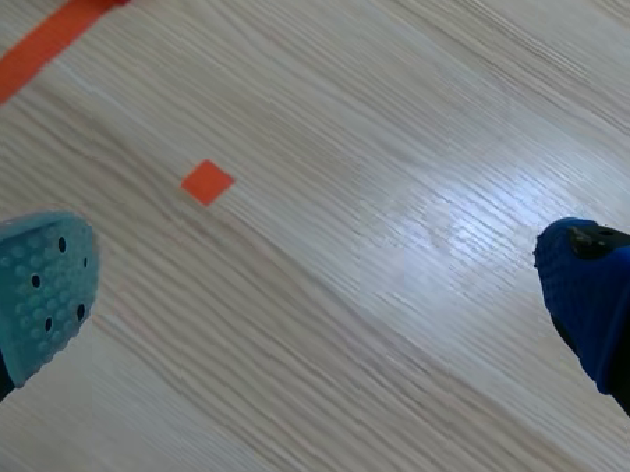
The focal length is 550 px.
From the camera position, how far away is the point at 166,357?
0.261 m

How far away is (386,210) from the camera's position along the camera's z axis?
289 millimetres

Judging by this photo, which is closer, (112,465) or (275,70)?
(112,465)

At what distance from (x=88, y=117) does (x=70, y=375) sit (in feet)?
0.420

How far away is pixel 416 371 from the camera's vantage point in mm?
267

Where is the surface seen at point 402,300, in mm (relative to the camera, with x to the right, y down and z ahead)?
(45, 33, 276)

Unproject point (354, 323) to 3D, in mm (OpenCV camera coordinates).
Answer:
(20, 43, 271)

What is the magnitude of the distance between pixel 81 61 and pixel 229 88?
0.078 meters

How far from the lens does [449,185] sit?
0.968 feet

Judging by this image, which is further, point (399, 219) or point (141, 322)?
point (399, 219)

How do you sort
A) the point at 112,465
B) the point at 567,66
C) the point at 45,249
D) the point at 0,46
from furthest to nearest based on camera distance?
the point at 567,66
the point at 0,46
the point at 112,465
the point at 45,249

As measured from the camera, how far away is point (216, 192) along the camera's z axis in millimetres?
284

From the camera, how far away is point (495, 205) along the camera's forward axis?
0.294m

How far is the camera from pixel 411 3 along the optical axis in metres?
0.324

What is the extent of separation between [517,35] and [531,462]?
0.246 meters

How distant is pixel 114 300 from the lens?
266 mm

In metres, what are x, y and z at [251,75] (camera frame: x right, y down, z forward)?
(-0.035, -0.089, 0.303)

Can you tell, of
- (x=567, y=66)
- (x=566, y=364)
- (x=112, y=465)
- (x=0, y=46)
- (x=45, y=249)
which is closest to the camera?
(x=45, y=249)

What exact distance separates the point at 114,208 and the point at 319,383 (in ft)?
0.433

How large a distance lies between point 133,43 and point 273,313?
6.54 inches

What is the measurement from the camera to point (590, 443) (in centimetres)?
26.2

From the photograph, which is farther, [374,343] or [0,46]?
[0,46]

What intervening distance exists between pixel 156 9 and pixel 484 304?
0.794ft
